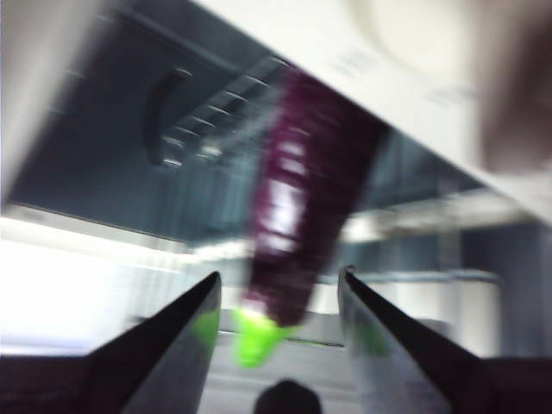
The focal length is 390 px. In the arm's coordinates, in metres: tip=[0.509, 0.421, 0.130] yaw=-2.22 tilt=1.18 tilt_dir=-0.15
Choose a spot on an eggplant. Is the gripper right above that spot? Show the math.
Eggplant: at (285, 267)
Spot straight below the gripper: (296, 285)
Offset right in the image ≈ -0.001 m
Offset up in the image ≈ 0.007 m
Image right, in the arm's axes = (cos(yaw), sin(yaw)) = (cos(-2.22), sin(-2.22)) = (-0.605, -0.797)
Image up, in the arm's axes = (-sin(yaw), cos(yaw)) = (0.797, -0.605)
Move = offset right × image right + offset up × image up = -0.001 × (-0.605, -0.797) + 0.007 × (0.797, -0.605) = (0.006, -0.003) m
Goal = tip + move = (0.509, 0.421) + (0.006, -0.003) = (0.515, 0.418) m
Distance to move = √(0.006² + (-0.003)²) = 0.007 m
Lined up (within 0.02 m)? 0.007 < 0.02, so yes
